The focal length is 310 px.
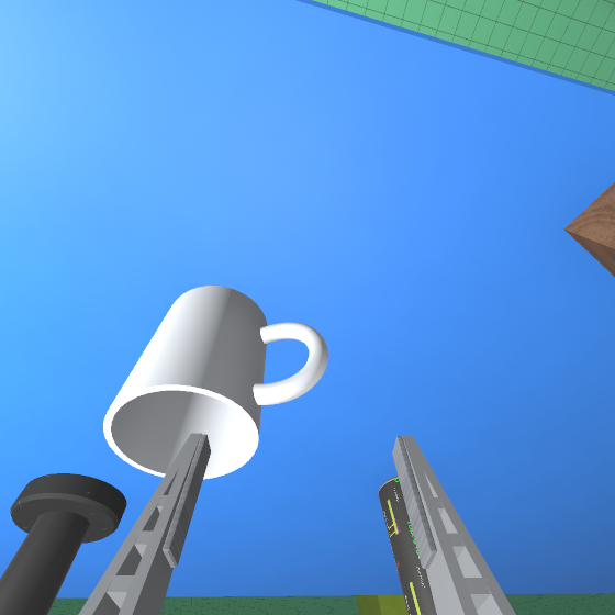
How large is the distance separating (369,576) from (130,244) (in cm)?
54.1

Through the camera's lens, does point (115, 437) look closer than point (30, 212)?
Yes

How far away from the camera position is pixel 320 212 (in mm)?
169

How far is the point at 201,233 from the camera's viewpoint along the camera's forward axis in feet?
0.56

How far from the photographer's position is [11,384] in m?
0.22

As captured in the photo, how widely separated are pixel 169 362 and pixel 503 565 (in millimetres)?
599

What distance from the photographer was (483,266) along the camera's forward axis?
0.19m

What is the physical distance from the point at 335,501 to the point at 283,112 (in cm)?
35.6

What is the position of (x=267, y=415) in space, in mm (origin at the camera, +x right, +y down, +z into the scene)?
(-33, 89, 252)

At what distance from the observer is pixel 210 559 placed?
0.39 meters

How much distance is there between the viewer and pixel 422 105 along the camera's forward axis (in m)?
0.15

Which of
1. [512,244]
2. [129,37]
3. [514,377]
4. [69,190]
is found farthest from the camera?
[514,377]

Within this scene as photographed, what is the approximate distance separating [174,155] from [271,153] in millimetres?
48

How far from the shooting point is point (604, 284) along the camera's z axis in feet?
0.67

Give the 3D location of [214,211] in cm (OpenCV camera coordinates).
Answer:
(-5.0, -5.2, 16.5)

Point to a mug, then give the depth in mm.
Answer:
(211, 364), 132 mm

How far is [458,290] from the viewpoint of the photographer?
0.658 ft

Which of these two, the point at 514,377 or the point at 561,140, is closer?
the point at 561,140
